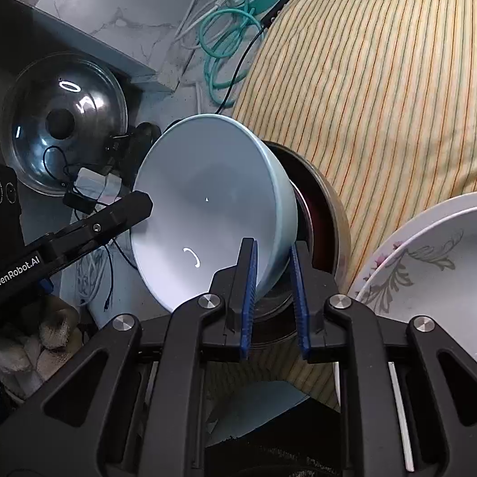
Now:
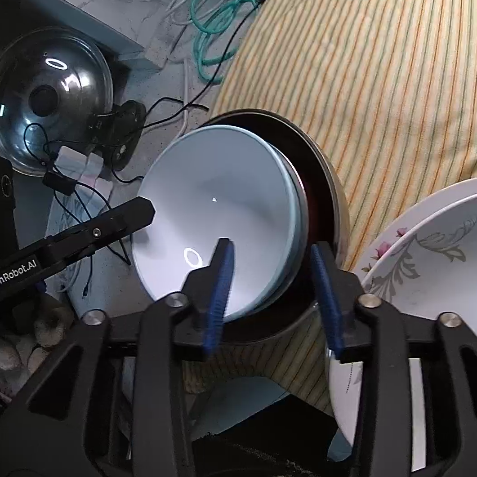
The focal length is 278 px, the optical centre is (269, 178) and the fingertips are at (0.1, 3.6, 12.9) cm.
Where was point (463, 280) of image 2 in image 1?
[453, 288]
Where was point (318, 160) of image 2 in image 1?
[316, 179]
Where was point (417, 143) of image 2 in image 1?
[412, 163]
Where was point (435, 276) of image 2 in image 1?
[427, 284]
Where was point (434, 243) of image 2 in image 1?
[424, 255]
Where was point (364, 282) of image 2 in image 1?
[363, 290]
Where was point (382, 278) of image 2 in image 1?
[379, 286]
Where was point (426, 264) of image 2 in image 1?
[419, 273]
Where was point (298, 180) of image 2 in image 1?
[300, 195]
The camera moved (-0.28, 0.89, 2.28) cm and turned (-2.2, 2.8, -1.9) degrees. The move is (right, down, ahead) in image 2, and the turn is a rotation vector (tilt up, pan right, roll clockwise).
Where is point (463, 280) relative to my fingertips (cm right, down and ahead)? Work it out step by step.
Same point in image 1: (453, 288)
Lens distortion: large, but it mostly cancels out here
Corrected for the turn = (453, 288) rotated by (2.2, -2.8, 1.9) degrees = (428, 278)
Shift in x = 428 - 463 = -35 px
Pixels from centre = 428 - 269 = 159 px
Depth = (focal length * move right - pixels from centre * move ahead) / shift = (278 * (-0.28) - 159 * 2.28) / (-35) = (-77.84 - 362.52) / (-35) = -440.36 / (-35) = 12.6 cm
Right of the camera ~ 11.4 cm
Down from the camera ~ 6.0 cm
Offset = (right, down, depth) - fingertips = (11.4, 6.0, 12.6) - (0.1, 3.6, 12.9) = (11.3, 2.4, -0.3) cm
Between the fingers? no
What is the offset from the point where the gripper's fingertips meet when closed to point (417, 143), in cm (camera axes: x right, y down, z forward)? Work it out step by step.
Same point in image 1: (412, 163)
Lens distortion: large, but it mostly cancels out here
Corrected for the turn = (412, 163) rotated by (2.2, -2.8, 1.9) degrees = (396, 157)
Shift in x = 396 - 417 = -21 px
Pixels from centre = 396 - 269 = 127 px
Depth = (focal length * move right - pixels from centre * move ahead) / shift = (278 * (-0.28) - 127 * 2.28) / (-21) = (-77.84 - 289.56) / (-21) = -367.4 / (-21) = 17.5 cm
Right of the camera ~ 10.4 cm
Down from the camera ~ -2.5 cm
Offset = (right, down, depth) - fingertips = (10.4, -2.5, 17.5) - (0.1, 3.6, 12.9) = (10.3, -6.1, 4.6) cm
Between the fingers? no
